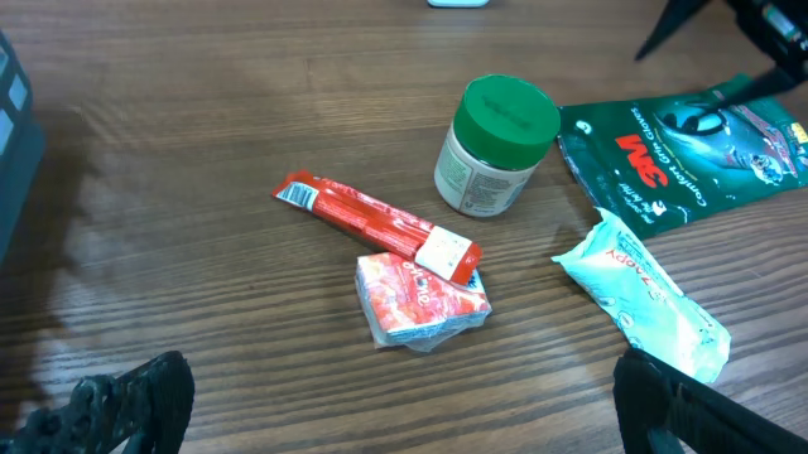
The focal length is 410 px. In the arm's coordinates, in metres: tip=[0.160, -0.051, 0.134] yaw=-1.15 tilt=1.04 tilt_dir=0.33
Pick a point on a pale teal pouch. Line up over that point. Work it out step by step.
Pale teal pouch: at (663, 322)
Spot straight below the gripper: (356, 440)
Gap right in the picture ≈ 0.197 m
Gap up in the picture ≈ 0.073 m
Picture right, in the arm's axes = (cos(yaw), sin(yaw)) = (cos(-1.15), sin(-1.15)) = (0.408, -0.913)
Picture up, in the arm's axes = (-sin(yaw), cos(yaw)) = (0.913, 0.408)
Move = gap right * picture right + gap up * picture up = 0.197 * (0.408, -0.913) + 0.073 * (0.913, 0.408) = (0.147, -0.150) m
New position = tip + move = (0.160, -0.051) + (0.147, -0.150) = (0.307, -0.201) m
Distance to move = sqrt(0.147^2 + (-0.150)^2) = 0.210 m
Lined up before the move (within 0.02 m)? 0.210 >= 0.02, so no
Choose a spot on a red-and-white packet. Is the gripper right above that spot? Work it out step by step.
Red-and-white packet: at (422, 241)
Spot straight below the gripper: (356, 440)
Gap right in the picture ≈ 0.030 m
Gap up in the picture ≈ 0.107 m
Picture right, in the arm's axes = (cos(yaw), sin(yaw)) = (cos(-1.15), sin(-1.15)) = (0.408, -0.913)
Picture up, in the arm's axes = (-sin(yaw), cos(yaw)) = (0.913, 0.408)
Move = gap right * picture right + gap up * picture up = 0.030 * (0.408, -0.913) + 0.107 * (0.913, 0.408) = (0.110, 0.016) m
New position = tip + move = (0.160, -0.051) + (0.110, 0.016) = (0.270, -0.035) m
Distance to move = sqrt(0.110^2 + 0.016^2) = 0.111 m
Lined up (within 0.02 m)? 0.111 >= 0.02, so no
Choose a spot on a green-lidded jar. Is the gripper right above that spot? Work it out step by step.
Green-lidded jar: at (506, 124)
Spot straight below the gripper: (356, 440)
Gap right in the picture ≈ 0.075 m
Gap up in the picture ≈ 0.170 m
Picture right, in the arm's axes = (cos(yaw), sin(yaw)) = (cos(-1.15), sin(-1.15)) = (0.408, -0.913)
Picture up, in the arm's axes = (-sin(yaw), cos(yaw)) = (0.913, 0.408)
Move = gap right * picture right + gap up * picture up = 0.075 * (0.408, -0.913) + 0.170 * (0.913, 0.408) = (0.186, 0.001) m
New position = tip + move = (0.160, -0.051) + (0.186, 0.001) = (0.346, -0.050) m
Distance to move = sqrt(0.186^2 + 0.001^2) = 0.186 m
Lined up (within 0.02 m)? 0.186 >= 0.02, so no
